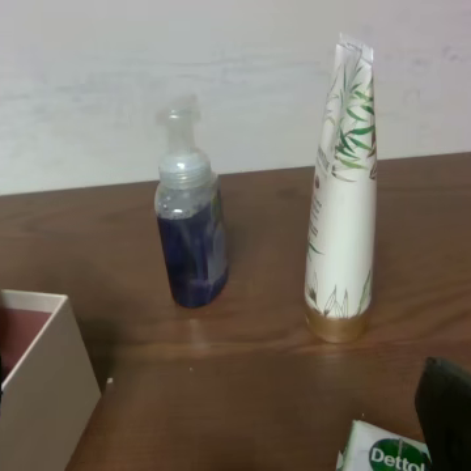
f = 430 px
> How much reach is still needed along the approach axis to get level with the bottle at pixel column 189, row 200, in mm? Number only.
235
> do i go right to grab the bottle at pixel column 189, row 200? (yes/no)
No.
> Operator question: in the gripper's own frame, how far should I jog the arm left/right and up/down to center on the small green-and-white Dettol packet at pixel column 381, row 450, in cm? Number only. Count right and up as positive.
(9, -12)
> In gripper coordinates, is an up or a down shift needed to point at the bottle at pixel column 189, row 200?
down
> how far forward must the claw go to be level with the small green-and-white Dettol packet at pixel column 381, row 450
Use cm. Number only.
8
